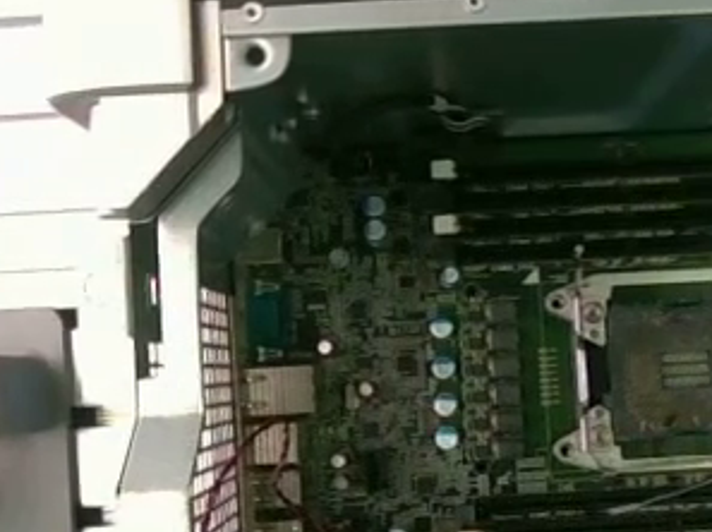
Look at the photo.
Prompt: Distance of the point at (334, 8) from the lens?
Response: 8.6 in

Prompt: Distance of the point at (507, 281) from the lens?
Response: 14.1 in

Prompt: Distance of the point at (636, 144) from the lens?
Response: 14.1 in

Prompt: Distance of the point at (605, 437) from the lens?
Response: 13.6 in

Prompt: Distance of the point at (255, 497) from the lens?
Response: 13.4 in

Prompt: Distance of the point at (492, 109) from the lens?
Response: 12.9 in

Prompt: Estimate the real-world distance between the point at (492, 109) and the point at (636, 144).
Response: 2.7 in

